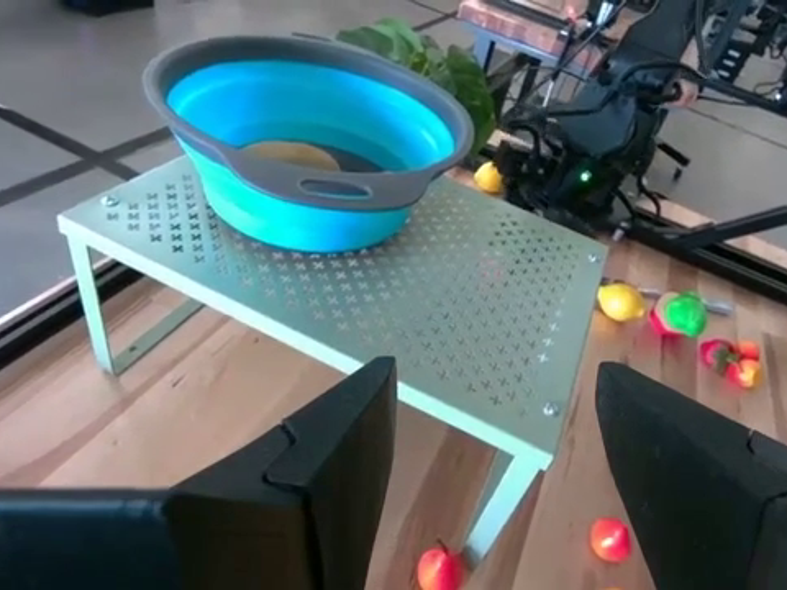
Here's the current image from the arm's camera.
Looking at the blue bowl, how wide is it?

16.3 centimeters

